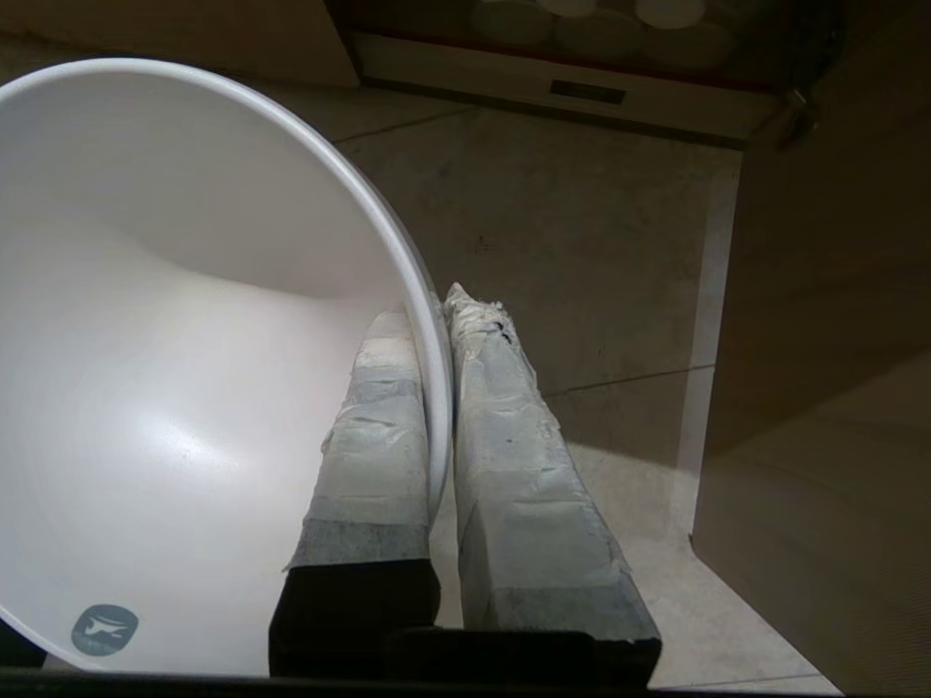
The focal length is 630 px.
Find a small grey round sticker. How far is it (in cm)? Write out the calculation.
Location: (103, 631)
Endpoints: (82, 615), (125, 645)
Size in the image = sqrt((125 - 82)**2 + (645 - 615)**2) = 52 px
True size ~ 1.1 cm
Depth = focal length * true size / size in the image = 630 * 1.1 / 52 = 13.3 cm
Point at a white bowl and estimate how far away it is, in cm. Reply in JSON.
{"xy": [145, 258], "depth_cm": 15.1}
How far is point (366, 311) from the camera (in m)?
0.14
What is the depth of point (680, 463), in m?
0.68
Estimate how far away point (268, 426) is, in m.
0.16
